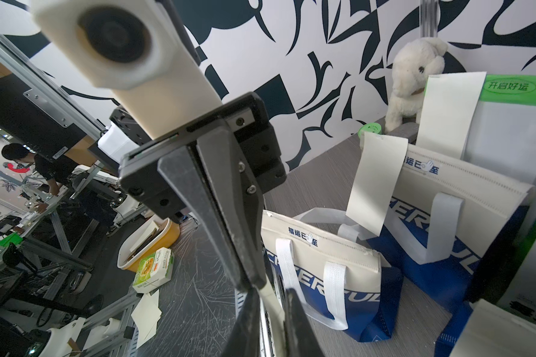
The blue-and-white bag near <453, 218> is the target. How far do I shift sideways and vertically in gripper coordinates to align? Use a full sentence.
The in-plane displacement from the gripper axis to the blue-and-white bag near <453, 218> amounts to 20.2 cm right and 5.2 cm down.
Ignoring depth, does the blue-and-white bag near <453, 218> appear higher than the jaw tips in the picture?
Yes.
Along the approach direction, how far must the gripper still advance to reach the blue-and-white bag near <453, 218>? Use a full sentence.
To be level with the blue-and-white bag near <453, 218>, the gripper must still advance 13.1 cm.
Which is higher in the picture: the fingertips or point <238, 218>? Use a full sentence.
In the picture, point <238, 218> appears higher than the fingertips.
